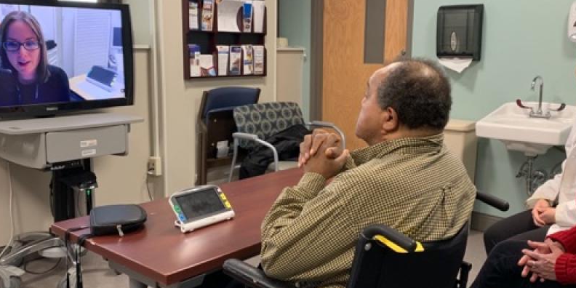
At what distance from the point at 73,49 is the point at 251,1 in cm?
151

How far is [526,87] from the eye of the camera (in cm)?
347

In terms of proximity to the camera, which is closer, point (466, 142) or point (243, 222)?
point (243, 222)

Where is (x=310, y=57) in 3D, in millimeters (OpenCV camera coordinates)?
(185, -718, 4614)

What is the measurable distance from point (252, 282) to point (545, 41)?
280cm

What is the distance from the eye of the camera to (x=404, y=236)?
1.09 metres

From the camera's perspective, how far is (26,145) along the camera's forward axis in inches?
104

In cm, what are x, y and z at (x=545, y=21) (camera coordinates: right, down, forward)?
(155, -74, 334)

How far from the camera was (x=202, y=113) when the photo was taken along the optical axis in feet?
12.4

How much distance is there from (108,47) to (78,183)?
2.57 ft

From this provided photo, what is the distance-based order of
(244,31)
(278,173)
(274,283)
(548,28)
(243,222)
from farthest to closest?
1. (244,31)
2. (548,28)
3. (278,173)
4. (243,222)
5. (274,283)

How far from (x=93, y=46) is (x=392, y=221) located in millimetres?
2291

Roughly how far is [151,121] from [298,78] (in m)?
1.51

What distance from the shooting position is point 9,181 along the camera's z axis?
2984 millimetres

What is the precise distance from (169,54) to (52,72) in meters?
0.88

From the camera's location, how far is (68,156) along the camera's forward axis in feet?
8.74

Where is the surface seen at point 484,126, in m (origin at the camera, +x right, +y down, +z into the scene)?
(1.14, -0.10, 3.23)

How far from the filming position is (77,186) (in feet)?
9.06

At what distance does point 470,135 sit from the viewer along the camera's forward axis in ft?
11.7

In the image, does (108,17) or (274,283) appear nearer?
(274,283)

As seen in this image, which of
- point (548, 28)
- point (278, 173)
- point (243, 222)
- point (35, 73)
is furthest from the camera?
point (548, 28)

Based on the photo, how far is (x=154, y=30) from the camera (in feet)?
11.5

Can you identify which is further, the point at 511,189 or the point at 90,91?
the point at 511,189
